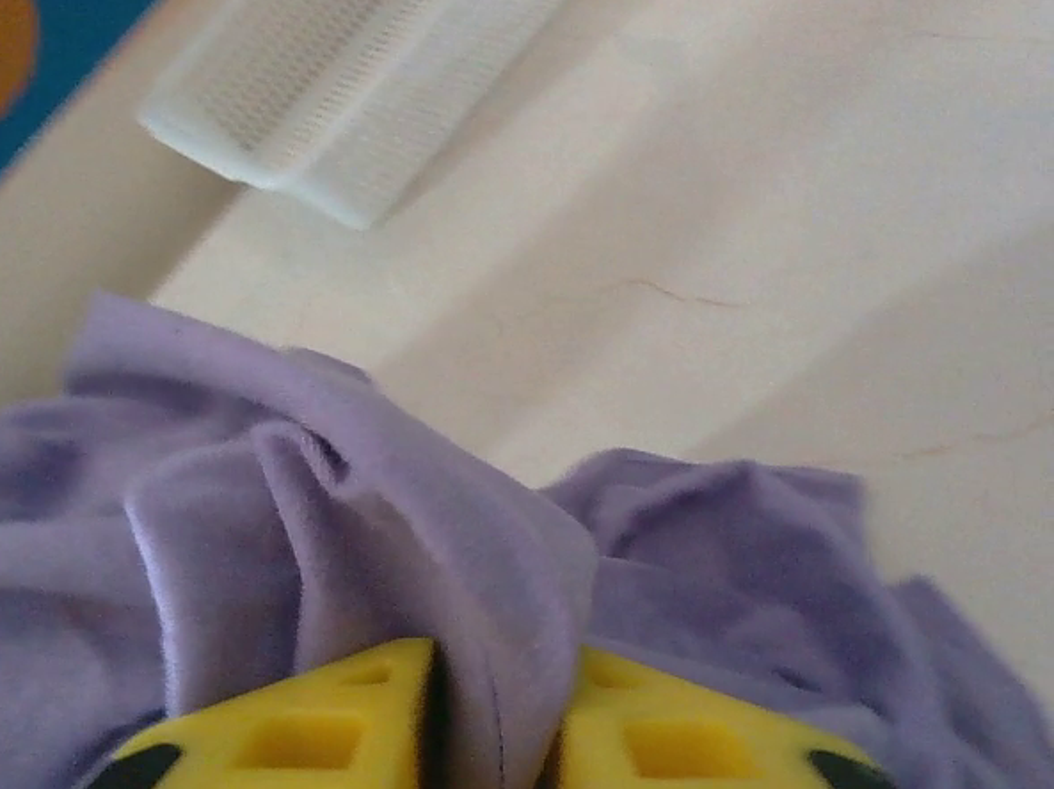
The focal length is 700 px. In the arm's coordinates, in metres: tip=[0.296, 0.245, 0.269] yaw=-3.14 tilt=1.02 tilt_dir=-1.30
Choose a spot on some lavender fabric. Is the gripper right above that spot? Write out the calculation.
Lavender fabric: at (162, 539)
Where the gripper would land: (491, 672)
Offset right in the picture ≈ -0.035 m
Offset up in the picture ≈ 0.014 m
Picture right, in the arm's axes = (cos(yaw), sin(yaw)) = (cos(-3.14), sin(-3.14)) = (-1.000, -0.002)
Picture up, in the arm's axes = (-sin(yaw), cos(yaw)) = (0.002, -1.000)
Move = offset right * picture right + offset up * picture up = -0.035 * (-1.000, -0.002) + 0.014 * (0.002, -1.000) = (0.035, -0.014) m
Goal = tip + move = (0.296, 0.245) + (0.035, -0.014) = (0.331, 0.231) m
Length of the move = sqrt(0.035^2 + (-0.014)^2) = 0.038 m
Lined up (within 0.02 m)? 0.038 >= 0.02, so no
